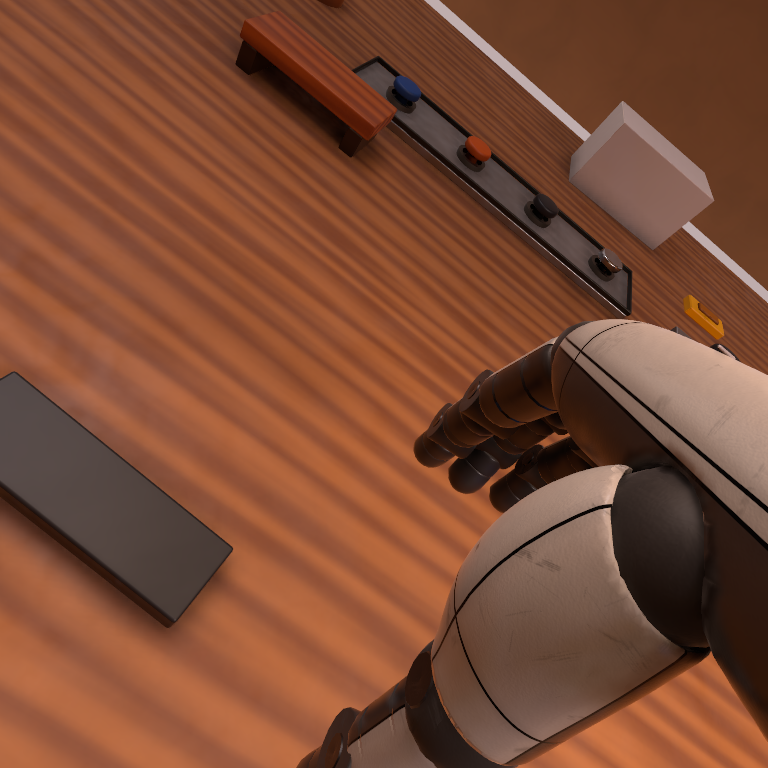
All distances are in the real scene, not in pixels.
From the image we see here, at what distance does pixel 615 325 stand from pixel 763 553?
0.082 m

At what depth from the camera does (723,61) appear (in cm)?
356.1

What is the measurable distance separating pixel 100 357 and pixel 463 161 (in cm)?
59.6

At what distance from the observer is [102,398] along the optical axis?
13.08 inches

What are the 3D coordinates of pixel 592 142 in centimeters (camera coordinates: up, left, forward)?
(45.9, -39.6, 100.6)

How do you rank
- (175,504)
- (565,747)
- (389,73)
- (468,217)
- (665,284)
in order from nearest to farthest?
(175,504), (565,747), (468,217), (389,73), (665,284)

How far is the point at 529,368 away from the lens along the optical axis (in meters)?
0.184

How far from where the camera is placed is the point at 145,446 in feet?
1.084

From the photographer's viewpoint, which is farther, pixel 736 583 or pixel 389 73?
pixel 389 73

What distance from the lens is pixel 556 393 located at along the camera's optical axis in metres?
0.150

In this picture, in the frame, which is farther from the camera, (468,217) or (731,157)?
(731,157)

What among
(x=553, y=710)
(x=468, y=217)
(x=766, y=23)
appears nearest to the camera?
(x=553, y=710)

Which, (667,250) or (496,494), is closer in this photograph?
(496,494)

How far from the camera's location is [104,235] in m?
0.397

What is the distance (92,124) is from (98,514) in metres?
0.349

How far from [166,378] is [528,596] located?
31.9 cm

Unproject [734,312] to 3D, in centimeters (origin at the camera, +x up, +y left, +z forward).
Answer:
(14.9, -72.8, 110.0)

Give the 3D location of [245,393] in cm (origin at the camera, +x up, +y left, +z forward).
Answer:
(-0.7, 10.2, 38.8)

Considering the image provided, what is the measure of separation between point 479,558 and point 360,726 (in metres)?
0.072

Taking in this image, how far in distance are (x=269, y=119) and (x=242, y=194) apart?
0.147 meters

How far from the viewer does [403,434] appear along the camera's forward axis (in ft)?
1.466

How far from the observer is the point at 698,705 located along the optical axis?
0.458 metres

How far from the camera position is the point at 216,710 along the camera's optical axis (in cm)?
27.7
